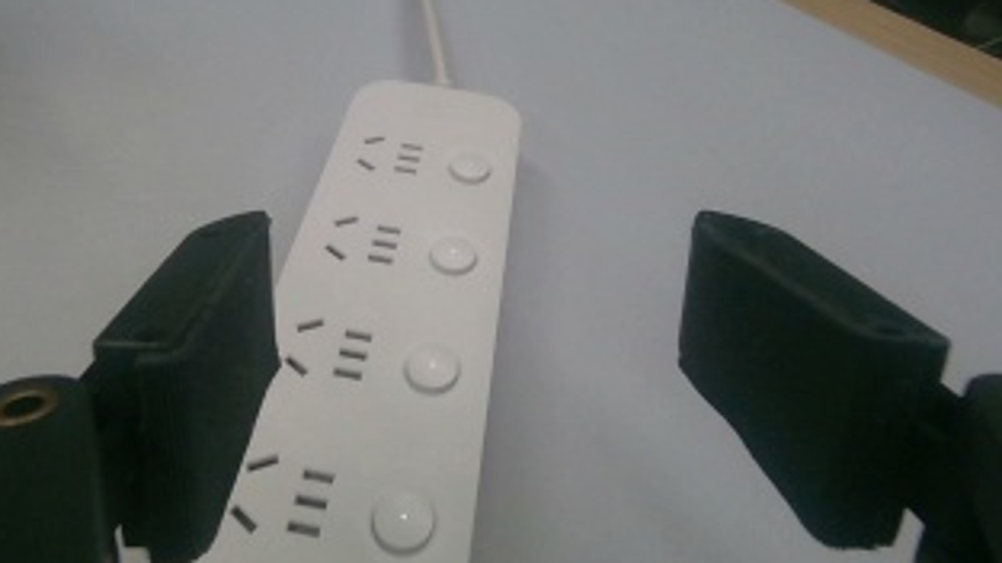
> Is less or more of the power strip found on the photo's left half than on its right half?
more
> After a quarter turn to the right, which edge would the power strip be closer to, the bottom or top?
top
